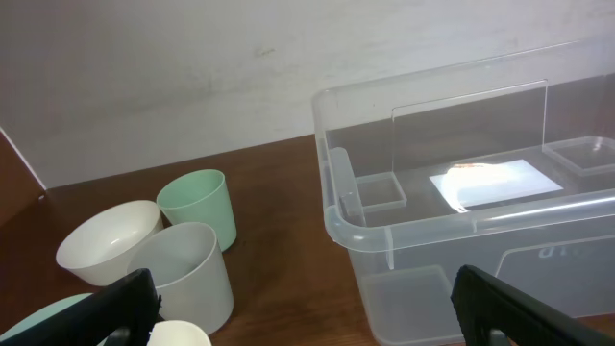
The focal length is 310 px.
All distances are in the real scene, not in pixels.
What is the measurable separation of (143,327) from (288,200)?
0.35 metres

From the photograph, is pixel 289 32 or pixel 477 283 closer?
pixel 477 283

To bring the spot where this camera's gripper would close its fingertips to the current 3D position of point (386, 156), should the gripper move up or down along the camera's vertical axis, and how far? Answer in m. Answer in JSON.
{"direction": "up", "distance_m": 0.057}

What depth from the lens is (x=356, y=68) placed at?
0.57 metres

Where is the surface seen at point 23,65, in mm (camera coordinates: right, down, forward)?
(-493, -186, 534)

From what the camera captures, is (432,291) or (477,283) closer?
(477,283)

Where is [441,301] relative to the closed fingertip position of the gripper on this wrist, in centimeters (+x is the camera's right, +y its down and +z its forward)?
(8.8, 5.0, 10.9)

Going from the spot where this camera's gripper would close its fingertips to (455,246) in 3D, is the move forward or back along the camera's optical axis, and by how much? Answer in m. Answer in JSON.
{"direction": "forward", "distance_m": 0.076}

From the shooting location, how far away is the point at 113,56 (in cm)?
53.3

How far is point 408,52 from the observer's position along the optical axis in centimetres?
56.5

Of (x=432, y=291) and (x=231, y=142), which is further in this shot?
(x=231, y=142)

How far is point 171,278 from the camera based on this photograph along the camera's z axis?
285 millimetres

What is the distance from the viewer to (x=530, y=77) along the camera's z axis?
14.83 inches

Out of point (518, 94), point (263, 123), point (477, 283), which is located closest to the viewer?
point (477, 283)

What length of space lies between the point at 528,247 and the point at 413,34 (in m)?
0.48

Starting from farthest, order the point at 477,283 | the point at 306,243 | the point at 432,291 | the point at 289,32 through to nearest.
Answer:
the point at 289,32
the point at 306,243
the point at 432,291
the point at 477,283

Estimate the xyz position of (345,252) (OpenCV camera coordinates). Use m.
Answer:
(0.039, 0.084, 0.334)

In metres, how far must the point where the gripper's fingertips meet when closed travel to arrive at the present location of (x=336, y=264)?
0.24

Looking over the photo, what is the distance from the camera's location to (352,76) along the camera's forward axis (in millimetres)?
577

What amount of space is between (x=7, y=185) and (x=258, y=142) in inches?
18.45

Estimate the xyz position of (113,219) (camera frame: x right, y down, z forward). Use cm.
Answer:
(-26.0, 6.1, 41.3)

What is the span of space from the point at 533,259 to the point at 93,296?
21.8 centimetres

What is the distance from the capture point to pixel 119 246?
0.41 m

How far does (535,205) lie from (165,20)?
1.869 ft

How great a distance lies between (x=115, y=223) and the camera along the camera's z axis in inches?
16.31

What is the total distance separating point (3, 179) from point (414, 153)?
2.358 feet

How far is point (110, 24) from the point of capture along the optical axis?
20.15 inches
